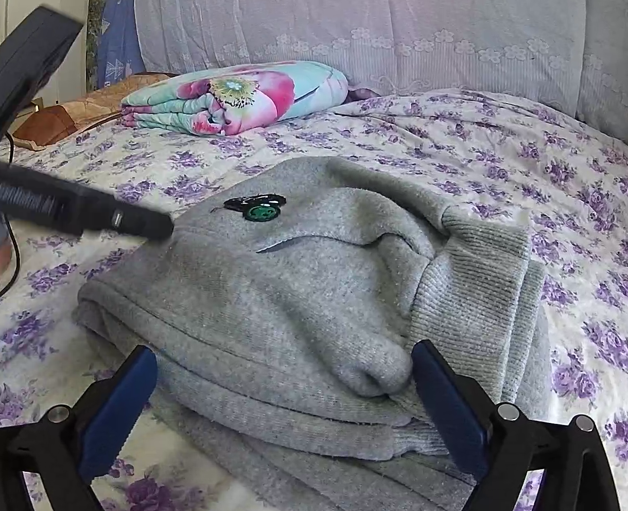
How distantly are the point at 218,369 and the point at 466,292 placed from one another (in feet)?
0.33

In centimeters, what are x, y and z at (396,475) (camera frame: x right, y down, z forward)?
(3.2, 7.9, 9.2)

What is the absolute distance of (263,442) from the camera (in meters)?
0.11

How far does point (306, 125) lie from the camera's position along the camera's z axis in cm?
61.4

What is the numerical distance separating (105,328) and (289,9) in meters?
0.92

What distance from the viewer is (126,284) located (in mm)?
143

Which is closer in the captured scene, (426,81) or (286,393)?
(286,393)

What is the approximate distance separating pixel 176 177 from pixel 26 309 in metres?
0.26

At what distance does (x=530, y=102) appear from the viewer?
504 mm

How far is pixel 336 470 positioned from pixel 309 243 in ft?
0.34

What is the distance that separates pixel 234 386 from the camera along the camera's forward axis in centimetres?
10.7

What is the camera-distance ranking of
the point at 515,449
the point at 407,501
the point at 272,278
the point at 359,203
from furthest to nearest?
the point at 359,203, the point at 272,278, the point at 407,501, the point at 515,449

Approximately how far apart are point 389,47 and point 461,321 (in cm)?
77.5

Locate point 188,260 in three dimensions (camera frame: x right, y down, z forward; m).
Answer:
(-0.059, 0.003, 0.142)

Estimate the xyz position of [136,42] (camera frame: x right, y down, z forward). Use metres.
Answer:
(-0.777, -0.981, 1.033)

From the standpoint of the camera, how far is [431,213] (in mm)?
154

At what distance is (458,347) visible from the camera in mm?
106

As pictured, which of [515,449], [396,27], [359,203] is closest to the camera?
[515,449]

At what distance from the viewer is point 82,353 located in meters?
0.14

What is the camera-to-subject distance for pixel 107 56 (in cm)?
113.6

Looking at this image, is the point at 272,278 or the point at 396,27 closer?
the point at 272,278

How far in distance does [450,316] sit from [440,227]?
5.1 centimetres

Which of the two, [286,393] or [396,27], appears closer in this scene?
[286,393]
